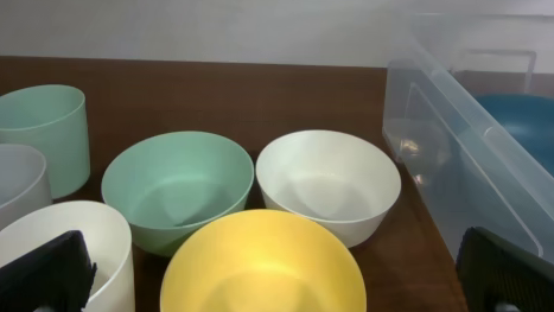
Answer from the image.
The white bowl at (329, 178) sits 11.4 inches from the gripper's fingertips.
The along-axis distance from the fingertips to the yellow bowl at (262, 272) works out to 5.2 inches.
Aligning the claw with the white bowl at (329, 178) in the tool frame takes 2.0 inches to the right and 6.0 inches down.
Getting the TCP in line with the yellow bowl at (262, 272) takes 0.4 inches to the left and 6.2 inches down.
